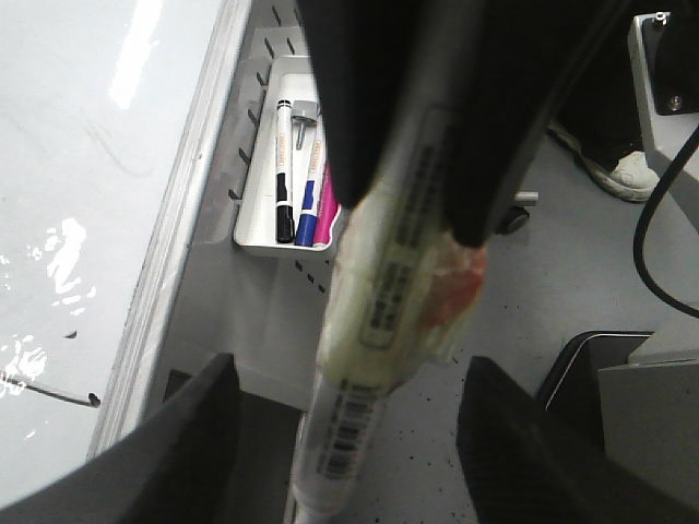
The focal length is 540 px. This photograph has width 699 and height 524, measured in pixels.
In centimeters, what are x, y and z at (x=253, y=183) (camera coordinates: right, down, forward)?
(-8.3, -4.8, 46.4)

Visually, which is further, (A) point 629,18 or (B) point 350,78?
(A) point 629,18

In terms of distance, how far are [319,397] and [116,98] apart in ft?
0.82

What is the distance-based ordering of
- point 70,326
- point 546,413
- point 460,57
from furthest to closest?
1. point 70,326
2. point 546,413
3. point 460,57

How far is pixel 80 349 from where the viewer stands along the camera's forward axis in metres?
0.26

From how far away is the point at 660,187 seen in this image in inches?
13.53

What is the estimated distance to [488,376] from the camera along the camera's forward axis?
10.1cm

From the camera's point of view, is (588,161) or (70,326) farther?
(588,161)

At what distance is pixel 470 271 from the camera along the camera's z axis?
3.87 inches

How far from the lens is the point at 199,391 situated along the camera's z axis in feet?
0.31

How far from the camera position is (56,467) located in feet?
0.79

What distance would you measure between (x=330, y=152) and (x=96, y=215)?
8.97 inches

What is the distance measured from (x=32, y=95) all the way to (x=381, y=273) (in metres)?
0.26

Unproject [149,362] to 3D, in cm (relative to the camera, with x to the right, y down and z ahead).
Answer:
(-10.0, 6.1, 26.9)

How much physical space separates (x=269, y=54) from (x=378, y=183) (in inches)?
18.24

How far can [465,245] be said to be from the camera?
0.287 feet

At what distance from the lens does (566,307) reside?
3.416 feet

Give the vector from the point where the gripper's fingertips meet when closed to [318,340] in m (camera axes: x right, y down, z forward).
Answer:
(-0.038, 0.087, 0.532)

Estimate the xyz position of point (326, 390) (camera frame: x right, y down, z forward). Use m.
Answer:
(-0.005, 0.028, 0.102)

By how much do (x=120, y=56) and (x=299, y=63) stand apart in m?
0.24

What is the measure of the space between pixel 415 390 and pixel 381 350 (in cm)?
98.7

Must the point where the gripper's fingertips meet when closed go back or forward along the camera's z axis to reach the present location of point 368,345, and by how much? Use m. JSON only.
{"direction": "back", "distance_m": 0.021}

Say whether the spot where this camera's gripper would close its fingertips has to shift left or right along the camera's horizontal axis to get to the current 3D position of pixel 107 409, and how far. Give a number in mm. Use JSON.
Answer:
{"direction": "left", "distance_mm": 114}

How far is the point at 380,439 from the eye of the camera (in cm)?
101.7

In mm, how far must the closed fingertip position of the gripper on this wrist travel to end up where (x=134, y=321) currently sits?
190

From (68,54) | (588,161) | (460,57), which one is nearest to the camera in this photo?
(460,57)

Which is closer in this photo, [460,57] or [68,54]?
[460,57]
